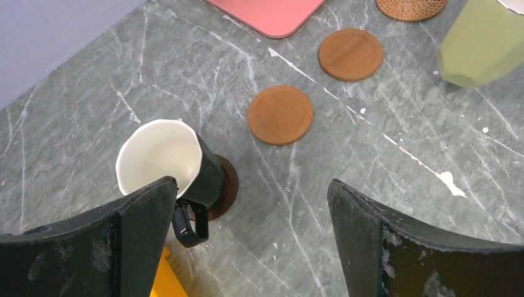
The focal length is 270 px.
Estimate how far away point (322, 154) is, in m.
0.340
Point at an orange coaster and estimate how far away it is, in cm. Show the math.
Pixel: (350, 51)
Opposite edges: (318, 54), (383, 54)
Size in pixels = 383 - 318 = 65 px
Physical size ~ 9.0 cm
Depth = focal length * physical size / size in pixels = 270 * 9.0 / 65 = 37.4 cm
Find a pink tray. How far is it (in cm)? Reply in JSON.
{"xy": [275, 17], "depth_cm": 43.3}
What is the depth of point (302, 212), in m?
0.319
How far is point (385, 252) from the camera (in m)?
0.080
